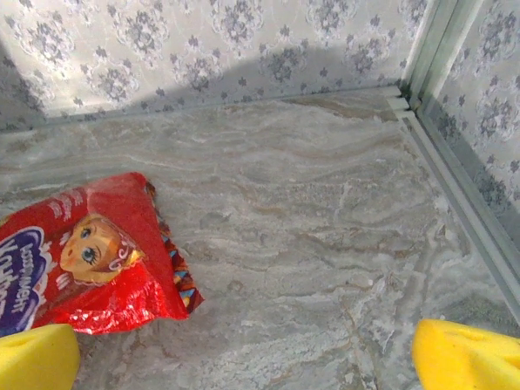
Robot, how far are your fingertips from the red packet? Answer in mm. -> around 179 mm
